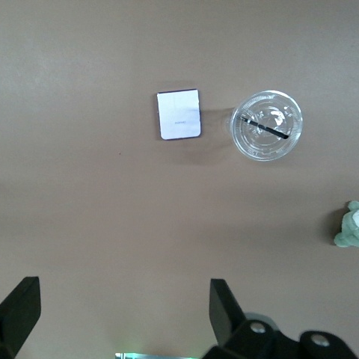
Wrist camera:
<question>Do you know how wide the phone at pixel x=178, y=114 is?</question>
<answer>around 7.7 centimeters</answer>
